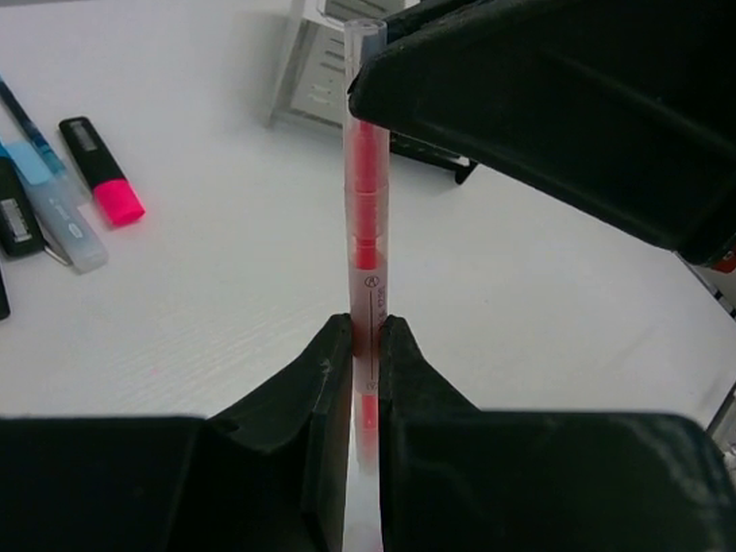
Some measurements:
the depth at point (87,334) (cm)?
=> Roughly 36.2 cm.
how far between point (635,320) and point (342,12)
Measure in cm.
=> 44.5 cm or so.
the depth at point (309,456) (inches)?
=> I'd say 2.7 in.
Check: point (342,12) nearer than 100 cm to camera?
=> Yes
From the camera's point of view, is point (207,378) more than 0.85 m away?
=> No
